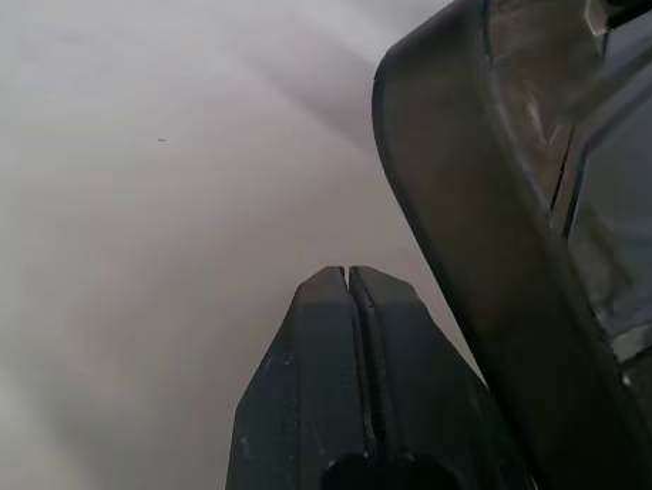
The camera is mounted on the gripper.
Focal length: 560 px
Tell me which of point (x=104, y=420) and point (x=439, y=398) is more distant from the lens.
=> Point (x=104, y=420).
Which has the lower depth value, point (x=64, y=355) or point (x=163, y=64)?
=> Point (x=64, y=355).
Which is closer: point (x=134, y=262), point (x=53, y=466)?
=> Point (x=53, y=466).
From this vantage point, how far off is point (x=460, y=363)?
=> 7.0 centimeters.
